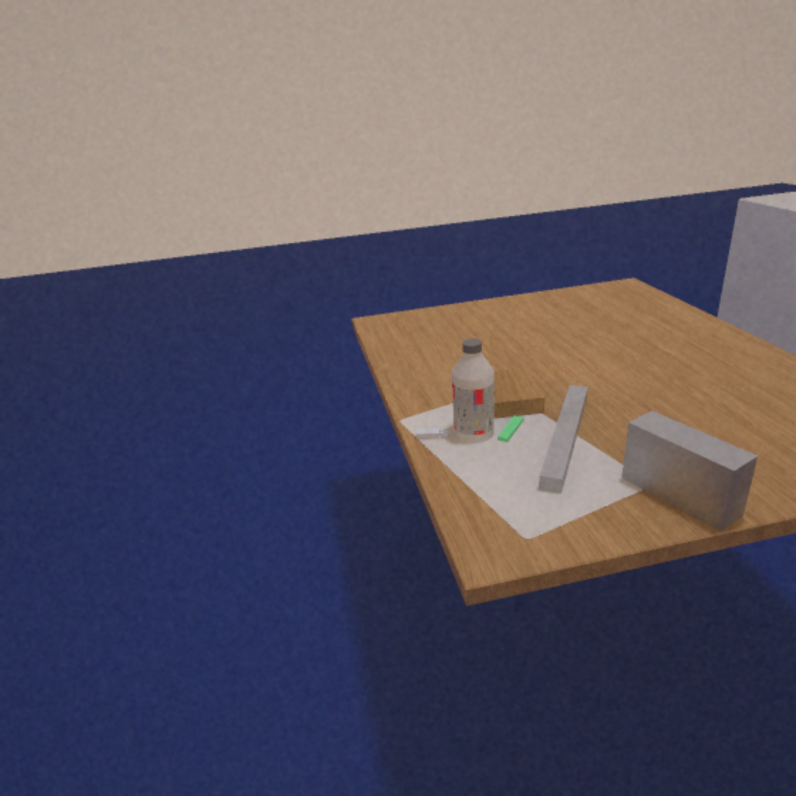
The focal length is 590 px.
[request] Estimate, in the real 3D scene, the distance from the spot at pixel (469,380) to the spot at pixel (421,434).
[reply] about 13.1 cm
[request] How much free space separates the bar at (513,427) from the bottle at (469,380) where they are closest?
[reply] about 1.2 cm
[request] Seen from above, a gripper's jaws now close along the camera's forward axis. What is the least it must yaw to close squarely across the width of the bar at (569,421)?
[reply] about 68 deg
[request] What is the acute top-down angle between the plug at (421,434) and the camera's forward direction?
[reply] about 84 deg
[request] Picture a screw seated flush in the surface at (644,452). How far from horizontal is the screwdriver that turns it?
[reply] about 0 deg
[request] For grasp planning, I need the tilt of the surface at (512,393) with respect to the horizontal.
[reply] about 1 deg
